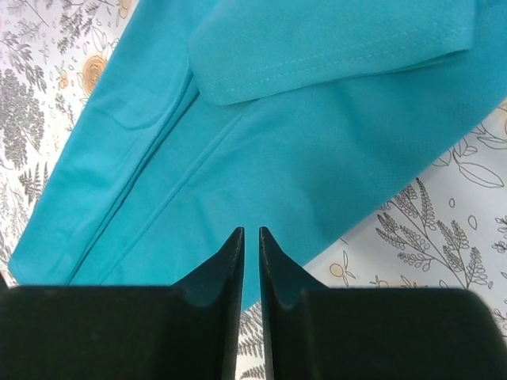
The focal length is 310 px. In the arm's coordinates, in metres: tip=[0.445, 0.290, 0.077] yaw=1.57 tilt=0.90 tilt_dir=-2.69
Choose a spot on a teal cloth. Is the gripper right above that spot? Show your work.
Teal cloth: at (283, 115)
Where the gripper would land: (293, 217)
Gap right in the image ≈ -0.005 m
Gap up in the image ≈ 0.063 m
Image right, in the arm's axes = (cos(yaw), sin(yaw)) = (cos(1.57), sin(1.57)) = (0.001, 1.000)
Image up, in the arm's axes = (-sin(yaw), cos(yaw)) = (-1.000, 0.001)
Move = gap right * image right + gap up * image up = -0.005 * (0.001, 1.000) + 0.063 * (-1.000, 0.001) = (-0.063, -0.005) m
Target = tip + move = (0.445, 0.290) + (-0.063, -0.005) = (0.382, 0.285) m
Length of the move = sqrt((-0.063)^2 + (-0.005)^2) = 0.063 m
Lined up (within 0.02 m)? 0.063 >= 0.02, so no
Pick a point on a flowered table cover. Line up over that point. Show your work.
Flowered table cover: at (439, 235)
Where the gripper would land: (293, 217)
Gap right in the image ≈ 0.080 m
Gap up in the image ≈ -0.004 m
Image right, in the arm's axes = (cos(yaw), sin(yaw)) = (cos(1.57), sin(1.57)) = (0.001, 1.000)
Image up, in the arm's axes = (-sin(yaw), cos(yaw)) = (-1.000, 0.001)
Move = gap right * image right + gap up * image up = 0.080 * (0.001, 1.000) + (-0.004) * (-1.000, 0.001) = (0.004, 0.080) m
Target = tip + move = (0.445, 0.290) + (0.004, 0.080) = (0.449, 0.370) m
Length of the move = sqrt(0.004^2 + 0.080^2) = 0.080 m
Lined up already (within 0.02 m)? 0.080 >= 0.02, so no
